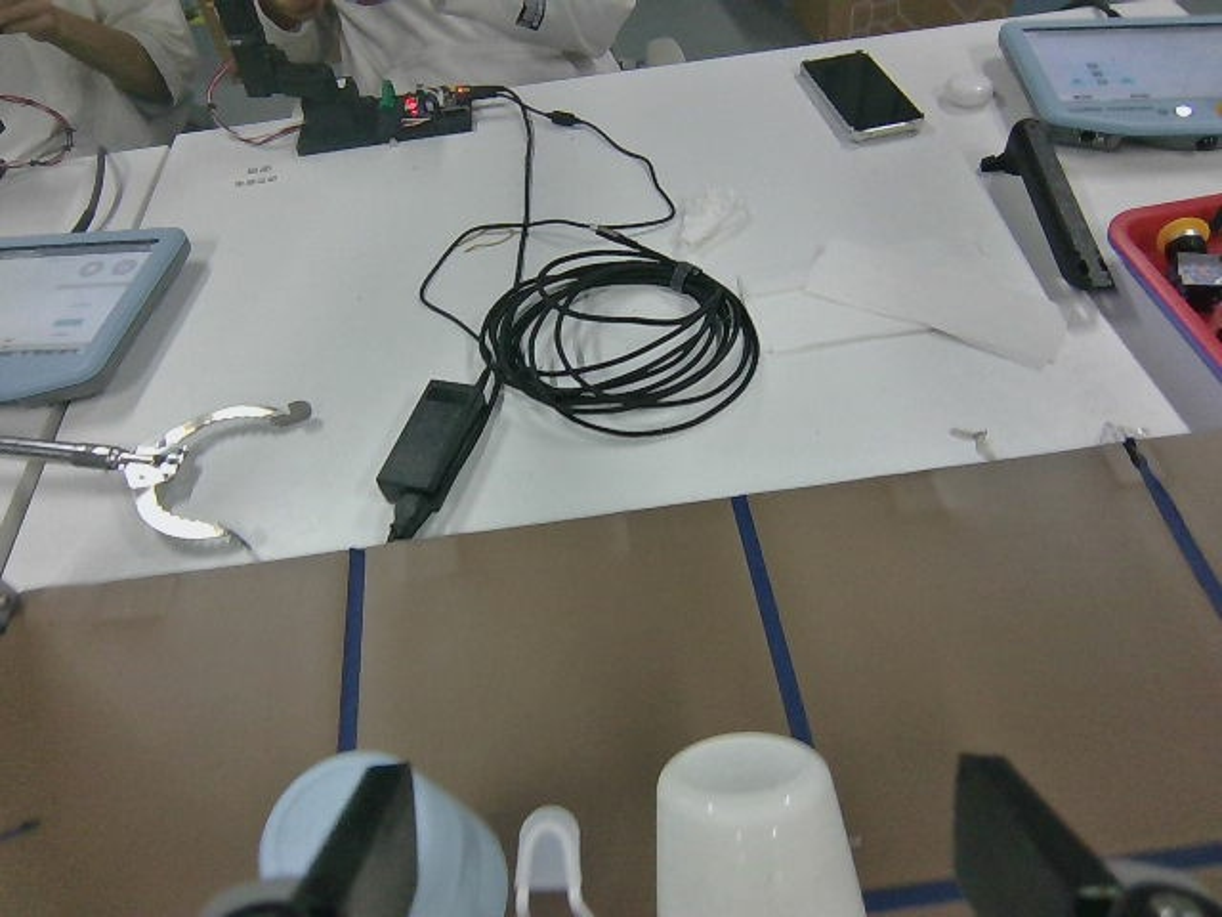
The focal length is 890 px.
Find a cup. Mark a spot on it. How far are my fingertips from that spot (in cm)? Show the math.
Where the fingertips would meet: pixel (680, 778), depth ≈ 16.0 cm
Cup: pixel (753, 841), depth ≈ 28.6 cm
Forward = object depth - fingertip depth = 28.6 - 16.0 = 12.6 cm
Right of the fingertips ≈ 3.3 cm
Down from the fingertips ≈ 6.6 cm
Distance = √(forward² + right² + down²) = √(12.6² + 3.3² + 6.6²) = 14.6 cm
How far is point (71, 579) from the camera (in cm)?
64.9
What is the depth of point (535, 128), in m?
0.976
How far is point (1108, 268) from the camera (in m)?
0.740
